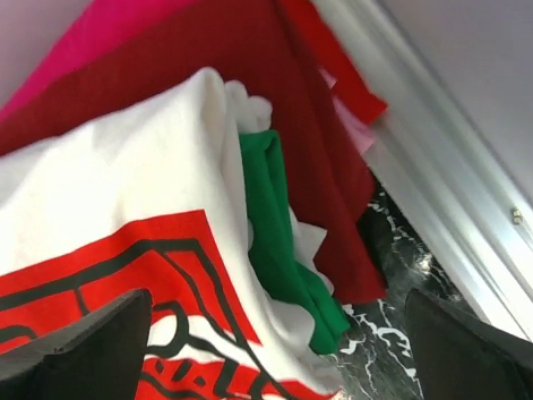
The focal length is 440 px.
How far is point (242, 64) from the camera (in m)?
0.240
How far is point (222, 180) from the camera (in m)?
0.182
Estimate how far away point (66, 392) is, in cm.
9.1
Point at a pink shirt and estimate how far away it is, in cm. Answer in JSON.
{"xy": [132, 1], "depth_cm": 27.8}
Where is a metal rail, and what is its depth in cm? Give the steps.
Location: (460, 229)
Edges: (406, 216), (494, 152)
Size in pixels = √((494 − 406)² + (216 − 152)²) = 109 px
True size ≈ 7.4 cm
Distance = focal length × true size / size in pixels = 440 × 7.4 / 109 = 29.9 cm
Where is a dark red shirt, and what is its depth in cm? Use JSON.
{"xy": [256, 59], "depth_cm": 24.0}
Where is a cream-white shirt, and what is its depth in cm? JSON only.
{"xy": [62, 229], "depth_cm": 20.9}
